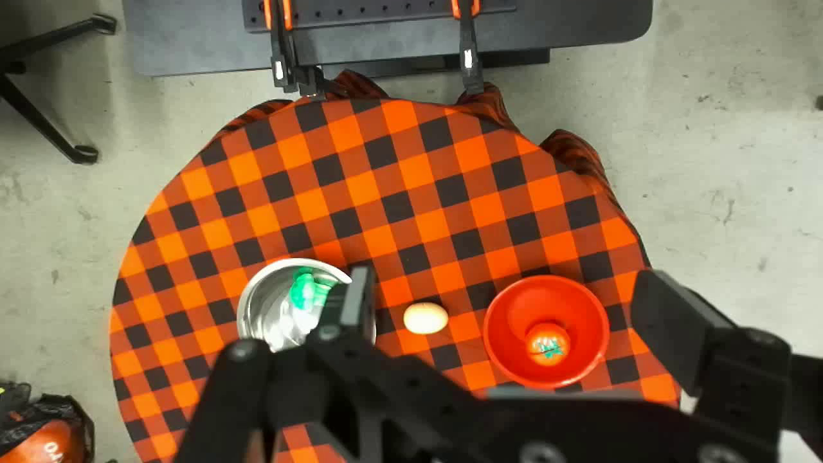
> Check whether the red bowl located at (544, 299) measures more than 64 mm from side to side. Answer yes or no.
yes
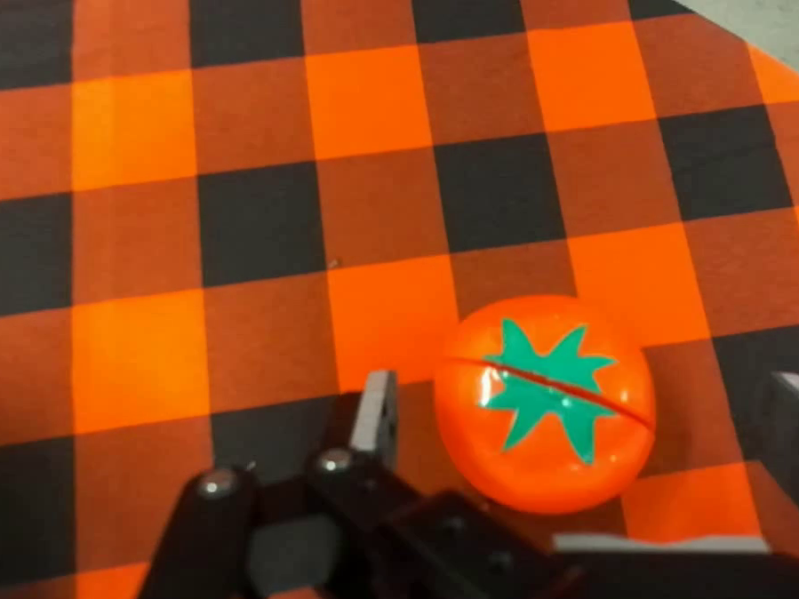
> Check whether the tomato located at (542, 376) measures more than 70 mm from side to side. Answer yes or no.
no
